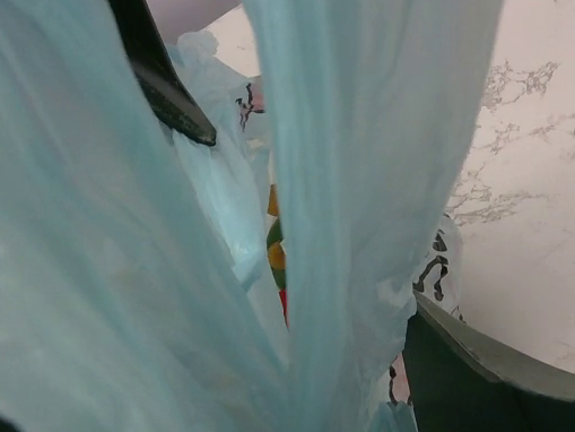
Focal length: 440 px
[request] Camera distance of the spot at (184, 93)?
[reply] 159 mm
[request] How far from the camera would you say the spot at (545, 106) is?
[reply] 443 mm
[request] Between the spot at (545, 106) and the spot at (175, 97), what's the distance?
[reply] 426 mm
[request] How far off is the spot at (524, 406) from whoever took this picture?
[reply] 59 mm
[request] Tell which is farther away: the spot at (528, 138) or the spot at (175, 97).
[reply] the spot at (528, 138)
